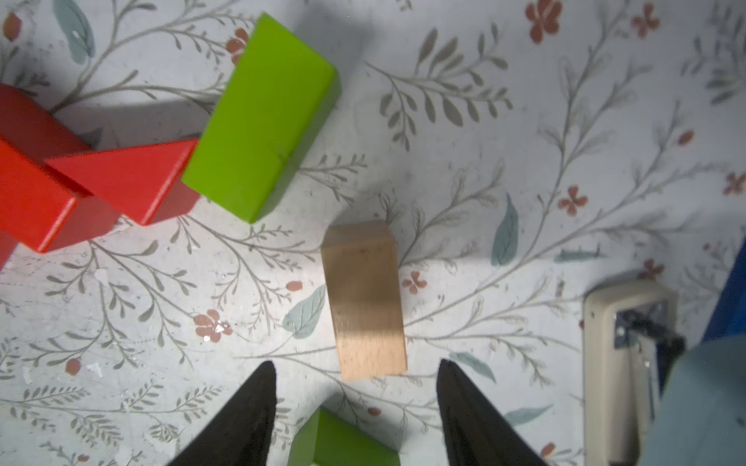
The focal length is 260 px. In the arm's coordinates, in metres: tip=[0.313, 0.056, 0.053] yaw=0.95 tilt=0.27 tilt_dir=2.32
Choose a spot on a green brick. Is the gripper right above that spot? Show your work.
Green brick: at (262, 117)
Where the gripper would land: (361, 346)
Error right in the picture ~ -0.034 m
Error up in the picture ~ 0.085 m
Picture right, in the arm's axes = (cos(yaw), sin(yaw)) = (cos(0.95), sin(0.95)) = (0.582, 0.813)
Picture up, in the arm's axes = (-sin(yaw), cos(yaw)) = (-0.813, 0.582)
Move = error right * picture right + error up * picture up = -0.034 * (0.582, 0.813) + 0.085 * (-0.813, 0.582) = (-0.089, 0.022) m
New position = tip + move = (0.313, 0.056) + (-0.089, 0.022) = (0.224, 0.078) m
Length of the move = sqrt((-0.089)**2 + 0.022**2) = 0.092 m
Lined up (within 0.02 m)? 0.092 >= 0.02, so no
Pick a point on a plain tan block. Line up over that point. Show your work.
Plain tan block: at (365, 300)
Where the gripper would land: (361, 346)
Error right in the picture ~ 0.003 m
Error up in the picture ~ 0.020 m
Picture right, in the arm's axes = (cos(yaw), sin(yaw)) = (cos(0.95), sin(0.95)) = (0.582, 0.813)
Picture up, in the arm's axes = (-sin(yaw), cos(yaw)) = (-0.813, 0.582)
Move = error right * picture right + error up * picture up = 0.003 * (0.582, 0.813) + 0.020 * (-0.813, 0.582) = (-0.015, 0.014) m
New position = tip + move = (0.313, 0.056) + (-0.015, 0.014) = (0.298, 0.070) m
Length of the move = sqrt((-0.015)**2 + 0.014**2) = 0.021 m
Lined up before the move (within 0.02 m)? 0.021 >= 0.02, so no
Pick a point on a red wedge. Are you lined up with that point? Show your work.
Red wedge: at (129, 177)
Where the gripper would land: (361, 346)
Error right in the picture ~ -0.083 m
Error up in the picture ~ 0.066 m
Picture right, in the arm's axes = (cos(yaw), sin(yaw)) = (cos(0.95), sin(0.95)) = (0.582, 0.813)
Picture up, in the arm's axes = (-sin(yaw), cos(yaw)) = (-0.813, 0.582)
Move = error right * picture right + error up * picture up = -0.083 * (0.582, 0.813) + 0.066 * (-0.813, 0.582) = (-0.102, -0.029) m
New position = tip + move = (0.313, 0.056) + (-0.102, -0.029) = (0.211, 0.027) m
Length of the move = sqrt((-0.102)**2 + (-0.029)**2) = 0.106 m
Lined up (within 0.02 m)? 0.106 >= 0.02, so no
